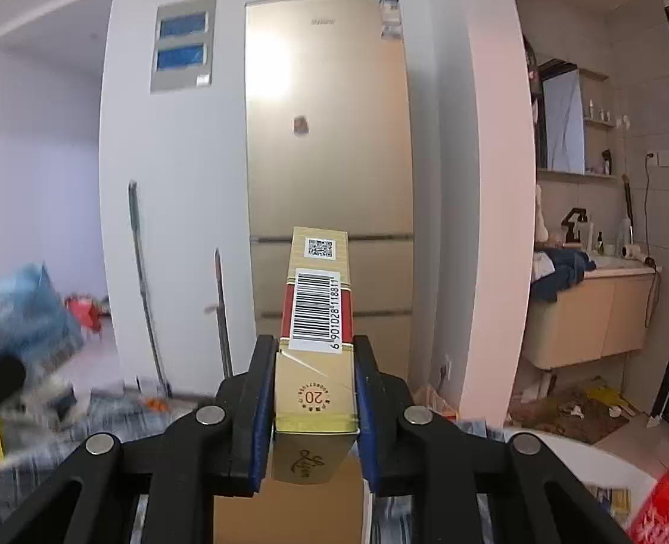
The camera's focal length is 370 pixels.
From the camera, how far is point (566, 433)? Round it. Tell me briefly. About 141 cm from the camera.
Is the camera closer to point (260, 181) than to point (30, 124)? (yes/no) yes
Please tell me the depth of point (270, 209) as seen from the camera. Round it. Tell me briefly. Approximately 112 cm.
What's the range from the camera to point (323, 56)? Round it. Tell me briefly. Depth: 102 cm.
